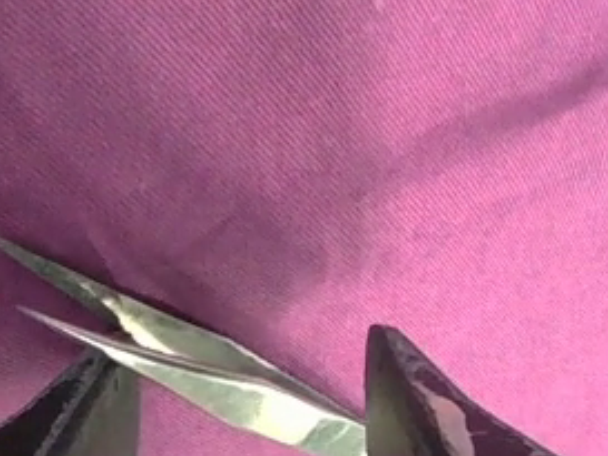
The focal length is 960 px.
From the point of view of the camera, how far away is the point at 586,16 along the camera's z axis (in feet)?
0.483

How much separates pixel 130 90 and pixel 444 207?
63mm

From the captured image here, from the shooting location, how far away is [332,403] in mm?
176

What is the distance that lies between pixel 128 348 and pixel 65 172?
29 mm

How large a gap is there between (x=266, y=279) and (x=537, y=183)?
0.051 m

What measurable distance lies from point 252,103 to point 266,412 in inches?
2.38

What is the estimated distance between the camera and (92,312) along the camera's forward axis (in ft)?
0.452

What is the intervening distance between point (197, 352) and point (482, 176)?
0.054 metres

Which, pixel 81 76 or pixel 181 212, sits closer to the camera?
pixel 81 76

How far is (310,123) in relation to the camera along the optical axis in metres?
0.135

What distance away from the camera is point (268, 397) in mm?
161

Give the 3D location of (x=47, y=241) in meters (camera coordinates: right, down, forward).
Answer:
(-0.034, 0.002, 0.126)

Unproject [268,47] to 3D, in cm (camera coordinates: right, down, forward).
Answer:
(-0.5, -2.3, 12.4)

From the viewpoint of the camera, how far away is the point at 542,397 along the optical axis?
217 millimetres

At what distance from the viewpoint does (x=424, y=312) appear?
0.176m

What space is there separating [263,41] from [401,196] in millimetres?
41

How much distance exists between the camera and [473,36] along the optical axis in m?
0.139

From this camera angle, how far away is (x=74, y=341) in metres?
0.139

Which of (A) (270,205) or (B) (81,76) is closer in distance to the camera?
(B) (81,76)

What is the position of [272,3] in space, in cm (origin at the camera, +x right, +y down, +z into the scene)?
(-0.4, -2.8, 12.0)
